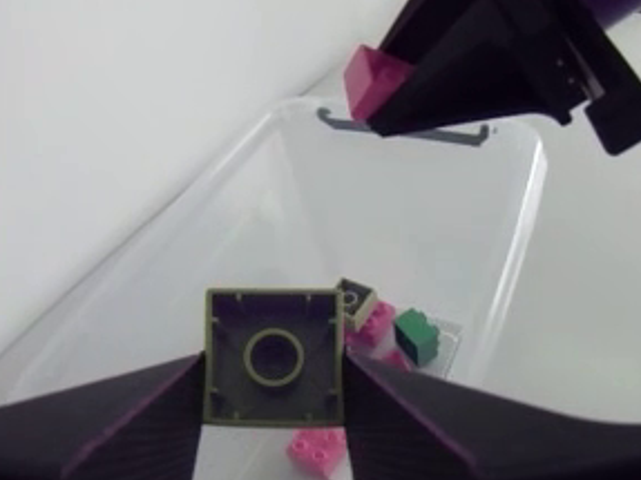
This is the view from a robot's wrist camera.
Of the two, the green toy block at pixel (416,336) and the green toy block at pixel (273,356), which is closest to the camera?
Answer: green toy block at pixel (273,356)
